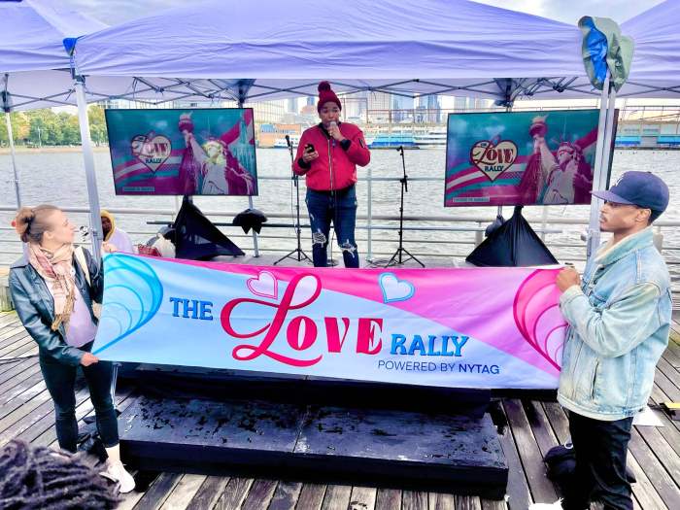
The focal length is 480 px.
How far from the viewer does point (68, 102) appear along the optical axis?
7.25 m

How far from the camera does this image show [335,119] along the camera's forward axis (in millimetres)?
4410

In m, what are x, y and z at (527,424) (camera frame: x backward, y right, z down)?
(-3.43, 1.35, 1.21)

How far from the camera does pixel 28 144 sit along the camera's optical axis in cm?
3969

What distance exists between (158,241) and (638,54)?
4.97 metres

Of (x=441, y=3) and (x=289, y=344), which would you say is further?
(x=441, y=3)

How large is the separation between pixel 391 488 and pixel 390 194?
1974 cm

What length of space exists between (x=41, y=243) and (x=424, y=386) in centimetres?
241

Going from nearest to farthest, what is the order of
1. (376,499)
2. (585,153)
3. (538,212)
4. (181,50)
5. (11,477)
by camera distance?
(11,477) → (376,499) → (181,50) → (585,153) → (538,212)

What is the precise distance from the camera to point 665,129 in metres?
27.0

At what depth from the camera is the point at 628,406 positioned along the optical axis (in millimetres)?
2059

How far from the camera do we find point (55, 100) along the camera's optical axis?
7.24m

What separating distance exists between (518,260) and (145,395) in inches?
157

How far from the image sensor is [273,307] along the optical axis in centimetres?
291

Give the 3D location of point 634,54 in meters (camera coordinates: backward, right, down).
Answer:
(-3.16, 1.95, -1.32)

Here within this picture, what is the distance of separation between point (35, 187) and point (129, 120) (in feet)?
84.0

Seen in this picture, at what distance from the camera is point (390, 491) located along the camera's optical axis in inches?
110

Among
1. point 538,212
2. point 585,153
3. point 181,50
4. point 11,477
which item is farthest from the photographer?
point 538,212

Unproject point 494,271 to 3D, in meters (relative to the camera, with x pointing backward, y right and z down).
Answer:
(-2.76, 0.90, 0.10)

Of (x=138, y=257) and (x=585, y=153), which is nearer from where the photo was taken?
(x=138, y=257)

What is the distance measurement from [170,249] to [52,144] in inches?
1362

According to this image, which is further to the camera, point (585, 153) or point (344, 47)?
point (585, 153)

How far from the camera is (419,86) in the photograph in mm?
6598
